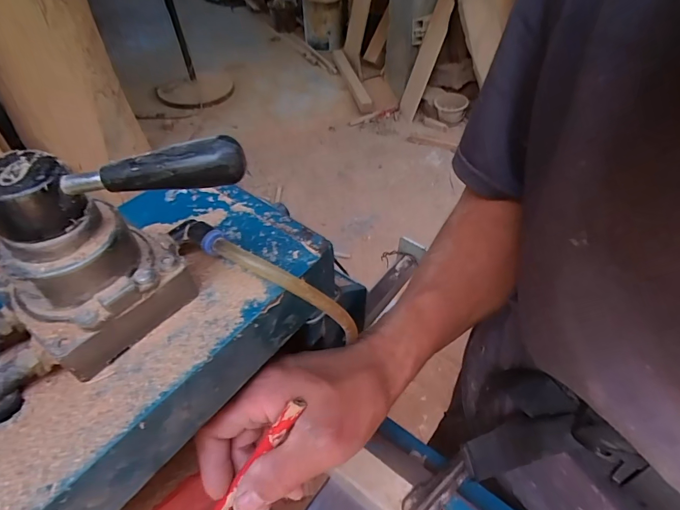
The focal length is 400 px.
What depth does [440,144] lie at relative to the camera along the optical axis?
2.038 metres

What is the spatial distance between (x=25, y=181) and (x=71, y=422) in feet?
0.312

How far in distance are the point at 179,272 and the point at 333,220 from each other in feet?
5.369

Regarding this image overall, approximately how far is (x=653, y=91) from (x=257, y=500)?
0.291m

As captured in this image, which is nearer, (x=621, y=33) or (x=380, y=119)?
(x=621, y=33)

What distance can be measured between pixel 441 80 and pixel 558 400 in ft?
6.920

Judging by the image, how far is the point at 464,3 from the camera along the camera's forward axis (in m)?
1.614

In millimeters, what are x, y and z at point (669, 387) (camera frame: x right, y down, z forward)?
(178, 71, 206)

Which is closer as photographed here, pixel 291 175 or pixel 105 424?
pixel 105 424

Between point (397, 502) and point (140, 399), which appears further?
point (397, 502)

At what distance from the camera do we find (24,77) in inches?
46.57

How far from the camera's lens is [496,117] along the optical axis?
0.299 meters

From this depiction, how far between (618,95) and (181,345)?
242 mm

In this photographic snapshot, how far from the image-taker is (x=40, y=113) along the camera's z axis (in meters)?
1.228

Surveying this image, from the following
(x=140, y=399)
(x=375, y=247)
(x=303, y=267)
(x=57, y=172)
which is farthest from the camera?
(x=375, y=247)

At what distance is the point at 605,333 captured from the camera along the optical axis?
220 millimetres

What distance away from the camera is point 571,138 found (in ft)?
0.703

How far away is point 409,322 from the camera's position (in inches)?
11.16

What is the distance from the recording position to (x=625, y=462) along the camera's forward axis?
0.232 m

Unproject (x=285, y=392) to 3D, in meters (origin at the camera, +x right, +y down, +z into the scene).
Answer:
(-0.031, 0.080, 0.233)

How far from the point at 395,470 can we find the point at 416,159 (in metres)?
1.827

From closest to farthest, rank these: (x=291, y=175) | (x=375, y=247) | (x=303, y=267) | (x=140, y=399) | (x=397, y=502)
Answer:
(x=140, y=399) < (x=303, y=267) < (x=397, y=502) < (x=375, y=247) < (x=291, y=175)

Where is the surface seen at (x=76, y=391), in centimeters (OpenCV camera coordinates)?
(-11.1, 5.8, 17.5)
